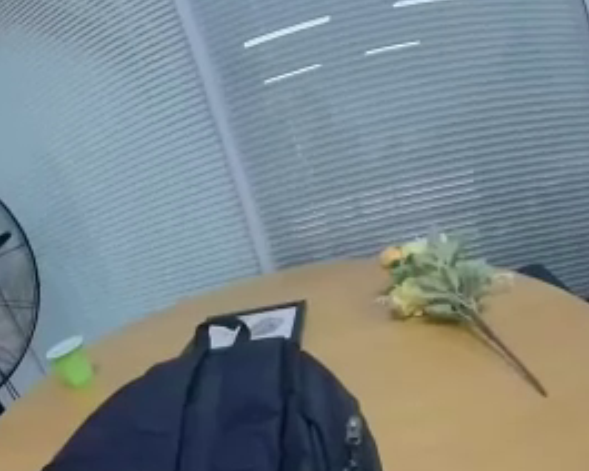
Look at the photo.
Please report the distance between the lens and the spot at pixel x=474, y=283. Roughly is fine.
43 cm
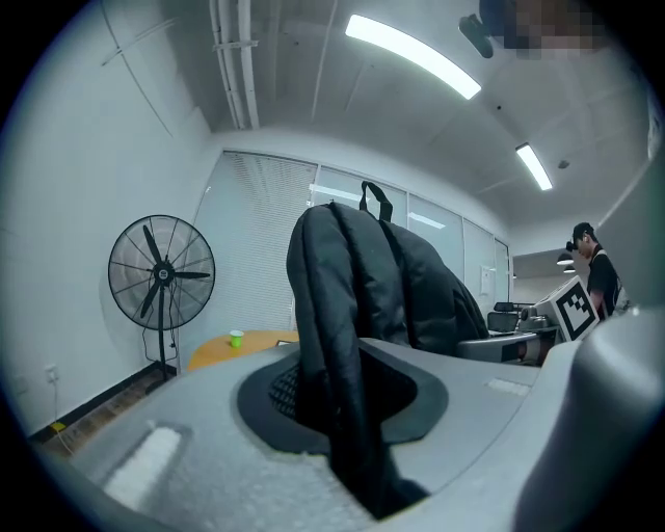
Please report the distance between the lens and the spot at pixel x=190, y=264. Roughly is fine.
89 cm
